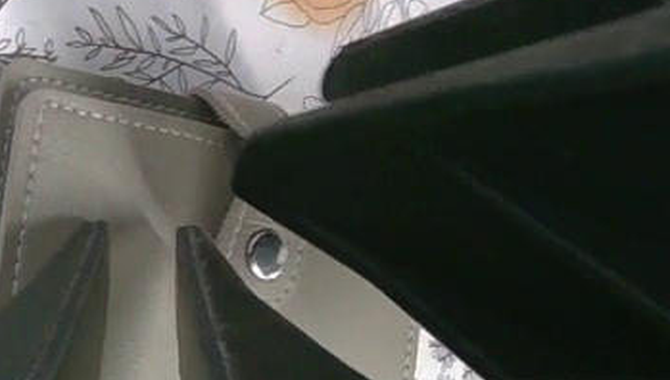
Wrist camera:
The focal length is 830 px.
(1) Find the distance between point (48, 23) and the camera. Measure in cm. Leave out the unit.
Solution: 15.6
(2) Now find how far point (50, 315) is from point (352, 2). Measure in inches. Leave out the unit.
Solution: 5.7
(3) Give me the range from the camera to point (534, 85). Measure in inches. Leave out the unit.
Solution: 4.2
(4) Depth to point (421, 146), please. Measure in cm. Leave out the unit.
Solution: 11.9
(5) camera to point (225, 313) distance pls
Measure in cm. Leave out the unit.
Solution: 9.9
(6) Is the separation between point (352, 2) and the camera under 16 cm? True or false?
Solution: false
